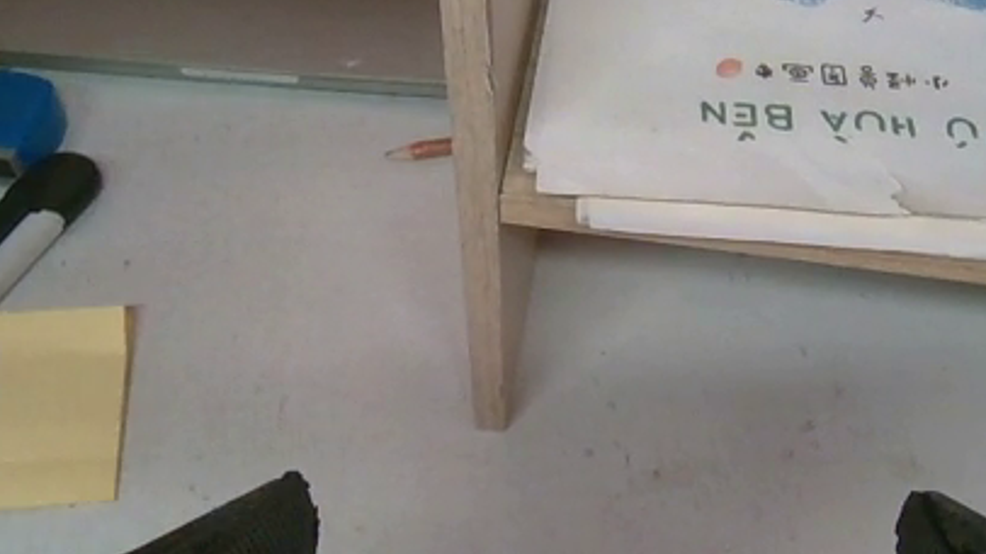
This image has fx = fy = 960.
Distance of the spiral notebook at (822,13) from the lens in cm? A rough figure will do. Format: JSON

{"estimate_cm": 28}

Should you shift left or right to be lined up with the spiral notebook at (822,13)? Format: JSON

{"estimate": "right"}

